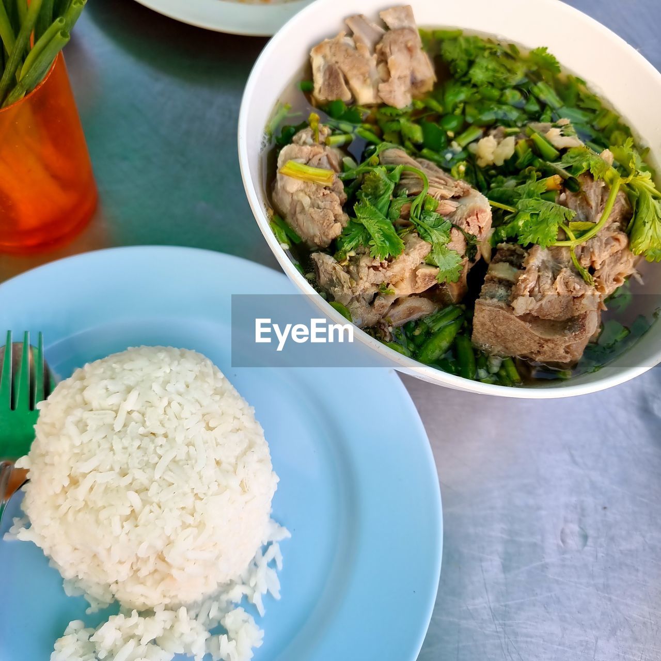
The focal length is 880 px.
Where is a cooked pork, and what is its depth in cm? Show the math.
Pixel: (526, 325)
Opposite edges: (483, 285), (581, 355)
Apparent size = √((581 − 483)² + (355 − 285)²) = 120 px
Real size ≈ 6.0 cm
Depth = focal length × real size / apparent size = 880 × 6.0 / 120 = 44.0 cm
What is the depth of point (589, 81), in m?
0.51
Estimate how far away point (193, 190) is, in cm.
54.2
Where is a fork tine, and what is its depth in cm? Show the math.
Pixel: (23, 378)
Opposite edges: (20, 410), (26, 330)
Apparent size = √((26 − 20)² + (410 − 330)²) = 80 px
Real size ≈ 3.9 cm
Depth = focal length × real size / apparent size = 880 × 3.9 / 80 = 42.9 cm
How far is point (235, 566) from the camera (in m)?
0.42
